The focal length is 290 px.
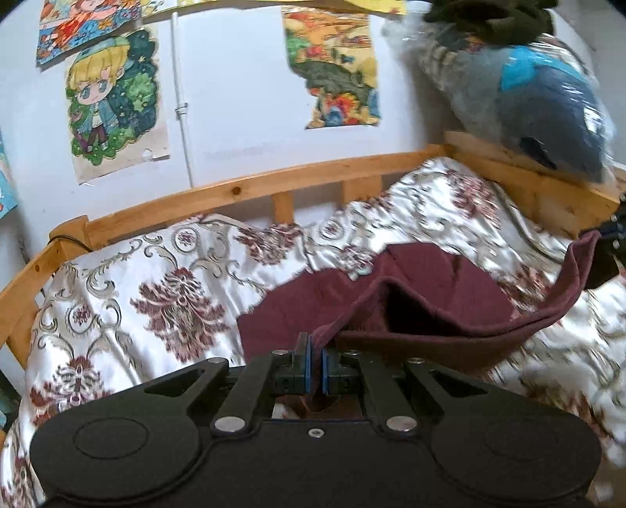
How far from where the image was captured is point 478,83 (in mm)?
522

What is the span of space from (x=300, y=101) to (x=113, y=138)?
485 millimetres

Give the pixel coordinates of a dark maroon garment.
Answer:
(430, 297)

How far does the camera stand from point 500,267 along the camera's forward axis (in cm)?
49.8

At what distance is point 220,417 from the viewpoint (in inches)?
2.41

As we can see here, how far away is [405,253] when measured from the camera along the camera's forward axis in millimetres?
548

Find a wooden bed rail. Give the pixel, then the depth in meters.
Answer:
[250,192], 0.659 meters

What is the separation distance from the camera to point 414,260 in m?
0.53

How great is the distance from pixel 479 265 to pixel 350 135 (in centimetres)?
49.9

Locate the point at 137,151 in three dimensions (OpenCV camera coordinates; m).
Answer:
(-0.431, -0.286, 0.566)

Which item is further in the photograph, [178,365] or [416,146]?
[416,146]

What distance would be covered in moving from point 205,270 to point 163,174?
295 millimetres

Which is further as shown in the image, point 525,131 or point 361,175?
point 361,175

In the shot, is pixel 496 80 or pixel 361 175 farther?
pixel 361 175

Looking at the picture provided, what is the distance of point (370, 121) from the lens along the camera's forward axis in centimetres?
76.2

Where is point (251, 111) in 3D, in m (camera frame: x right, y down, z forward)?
(-0.160, -0.395, 0.638)

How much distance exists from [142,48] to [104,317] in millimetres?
623

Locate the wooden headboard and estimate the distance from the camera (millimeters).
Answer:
(548, 195), 528 millimeters

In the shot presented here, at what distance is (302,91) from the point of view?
2.166 feet

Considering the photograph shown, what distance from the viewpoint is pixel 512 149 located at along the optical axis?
1.811 ft
